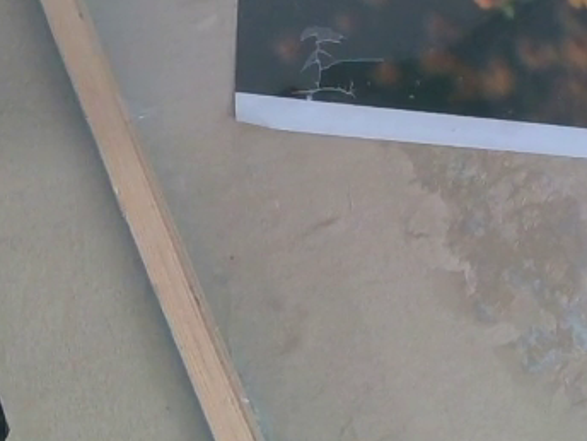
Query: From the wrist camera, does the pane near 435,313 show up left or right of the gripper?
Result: Right
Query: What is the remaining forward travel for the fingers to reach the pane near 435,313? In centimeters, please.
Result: 17.5 centimeters
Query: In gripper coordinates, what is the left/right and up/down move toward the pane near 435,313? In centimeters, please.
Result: 5.9 centimeters right / 11.2 centimeters down
